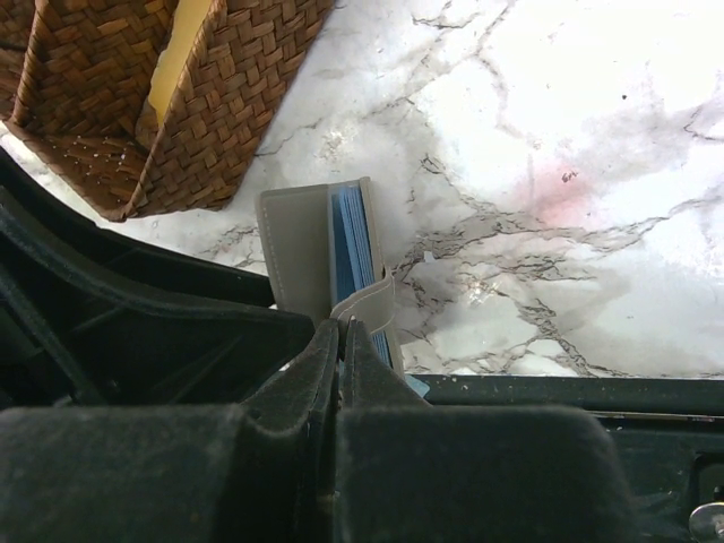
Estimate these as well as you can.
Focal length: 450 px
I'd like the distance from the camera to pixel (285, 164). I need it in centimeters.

27.5 centimeters.

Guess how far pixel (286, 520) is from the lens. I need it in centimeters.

5.5 centimeters.

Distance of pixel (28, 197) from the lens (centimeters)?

14.3 centimeters.

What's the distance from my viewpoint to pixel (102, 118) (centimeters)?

28.4 centimeters.

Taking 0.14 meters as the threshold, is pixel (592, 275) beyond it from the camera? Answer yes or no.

Yes.

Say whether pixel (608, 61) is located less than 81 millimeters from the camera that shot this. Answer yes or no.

No.

